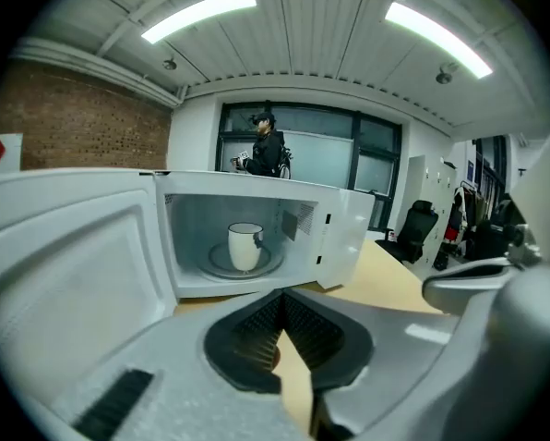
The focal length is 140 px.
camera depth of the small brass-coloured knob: No small brass-coloured knob in this image
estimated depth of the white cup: 28cm
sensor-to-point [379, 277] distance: 39cm
